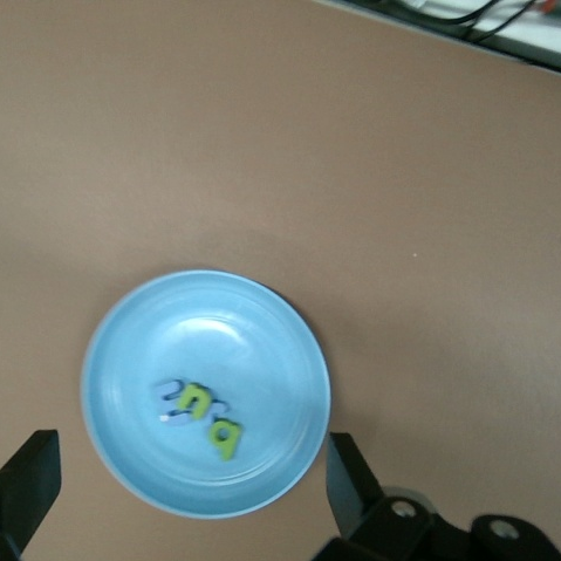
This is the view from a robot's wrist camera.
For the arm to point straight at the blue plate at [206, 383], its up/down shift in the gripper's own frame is 0.038 m down.
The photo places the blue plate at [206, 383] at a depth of 0.380 m.
